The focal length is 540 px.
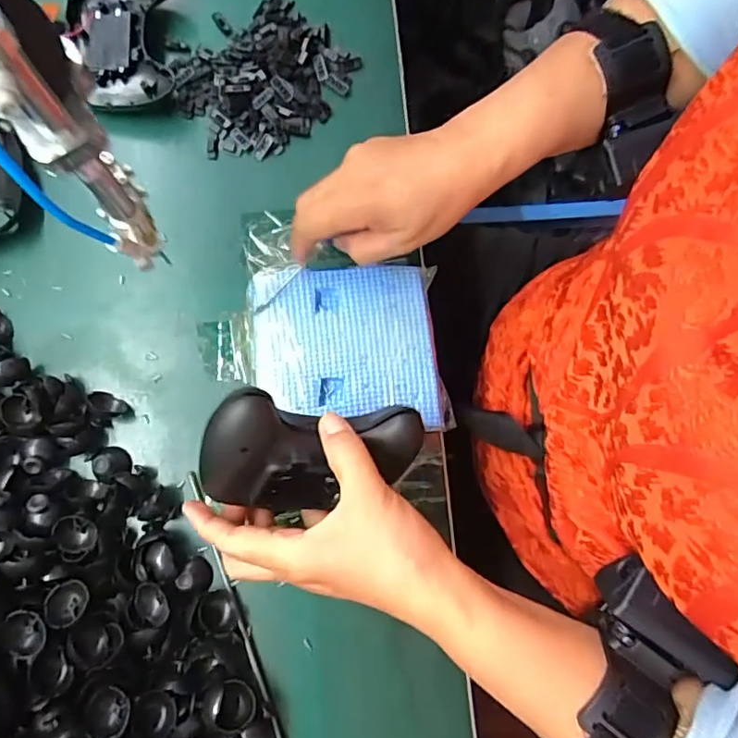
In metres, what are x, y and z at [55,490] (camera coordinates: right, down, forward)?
(-0.212, 0.082, 0.349)

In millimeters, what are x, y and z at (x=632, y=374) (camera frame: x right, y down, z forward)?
(118, 3, 250)

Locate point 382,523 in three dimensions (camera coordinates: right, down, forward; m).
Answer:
(0.006, 0.078, 0.268)

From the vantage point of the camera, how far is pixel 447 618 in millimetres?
264

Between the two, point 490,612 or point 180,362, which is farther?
point 180,362

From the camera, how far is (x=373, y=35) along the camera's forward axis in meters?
0.456

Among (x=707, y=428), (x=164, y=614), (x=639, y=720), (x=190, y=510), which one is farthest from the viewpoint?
(x=164, y=614)

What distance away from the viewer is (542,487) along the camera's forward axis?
16.14 inches

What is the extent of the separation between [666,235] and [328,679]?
328 mm

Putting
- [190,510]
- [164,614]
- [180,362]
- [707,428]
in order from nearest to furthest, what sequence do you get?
1. [707,428]
2. [190,510]
3. [164,614]
4. [180,362]

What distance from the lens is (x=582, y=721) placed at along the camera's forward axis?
251mm

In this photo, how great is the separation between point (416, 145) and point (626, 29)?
0.132 meters

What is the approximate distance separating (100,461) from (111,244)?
0.178 meters

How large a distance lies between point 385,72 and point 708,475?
39.1 centimetres

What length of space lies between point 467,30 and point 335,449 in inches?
35.61

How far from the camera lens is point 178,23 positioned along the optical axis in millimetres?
456

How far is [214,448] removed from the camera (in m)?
0.274

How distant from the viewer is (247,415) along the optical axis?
0.261 meters

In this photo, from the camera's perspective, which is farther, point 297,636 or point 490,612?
point 297,636

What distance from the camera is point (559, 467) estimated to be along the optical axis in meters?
0.351

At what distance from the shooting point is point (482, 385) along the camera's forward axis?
47.2 cm

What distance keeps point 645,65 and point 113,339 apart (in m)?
0.389

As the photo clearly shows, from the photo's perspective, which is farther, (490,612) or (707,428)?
(490,612)
